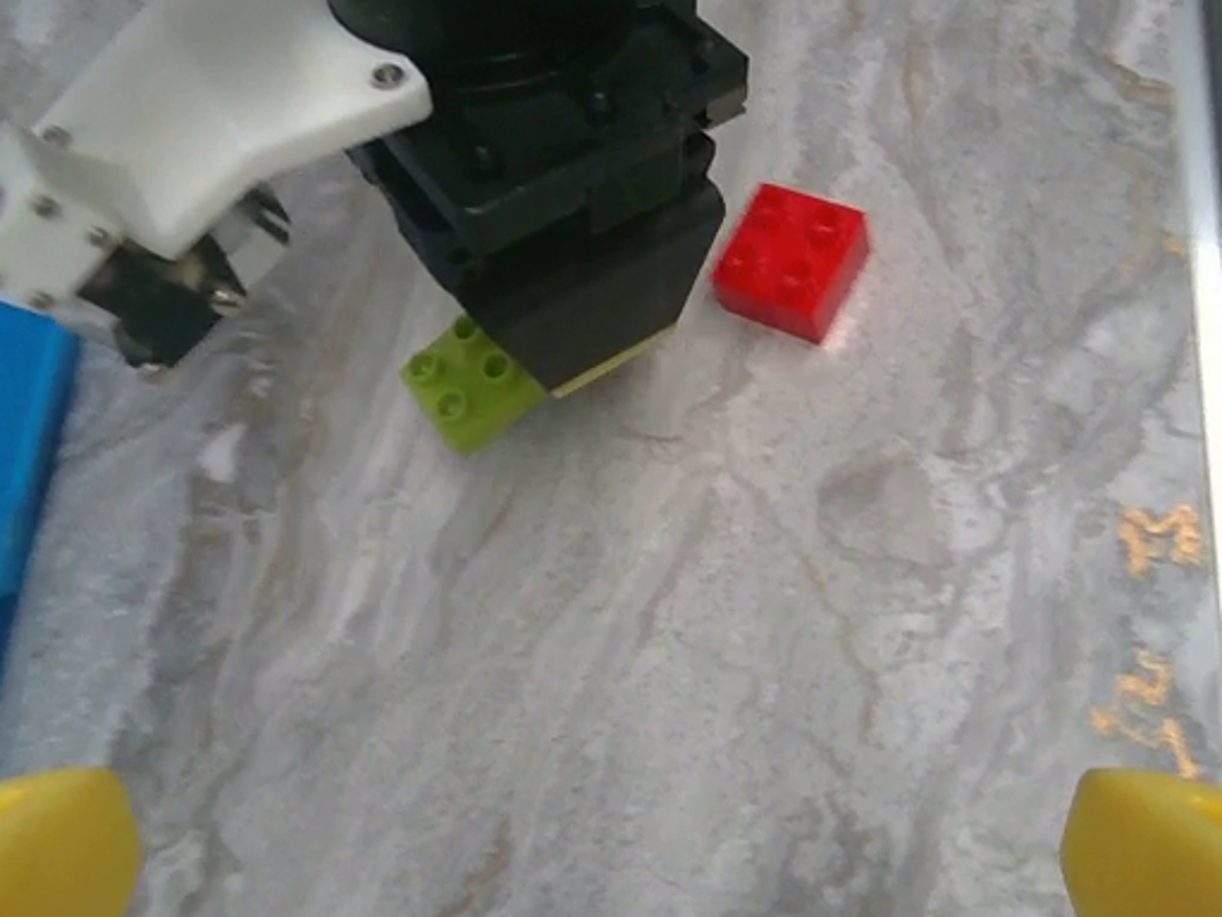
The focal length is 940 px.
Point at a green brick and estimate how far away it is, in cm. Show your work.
Pixel: (471, 388)
Edges: (435, 344), (506, 429)
Size in pixels = sqrt((506 - 435)^2 + (429 - 344)^2) = 111 px
Real size ≈ 3.0 cm
Distance = focal length * real size / size in pixels = 940 * 3.0 / 111 = 25.4 cm
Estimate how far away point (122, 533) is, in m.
0.331
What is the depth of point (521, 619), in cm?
26.5
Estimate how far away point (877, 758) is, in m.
0.221
